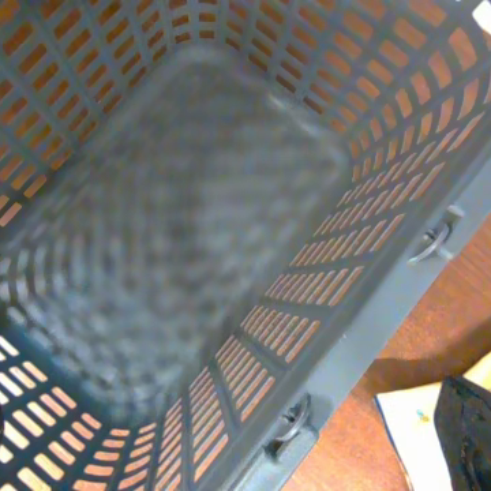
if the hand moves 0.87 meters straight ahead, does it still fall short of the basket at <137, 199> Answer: no
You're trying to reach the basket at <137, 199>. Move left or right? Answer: left
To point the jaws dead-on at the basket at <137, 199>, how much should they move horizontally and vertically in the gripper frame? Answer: 0.087 meters left and 0.083 meters down
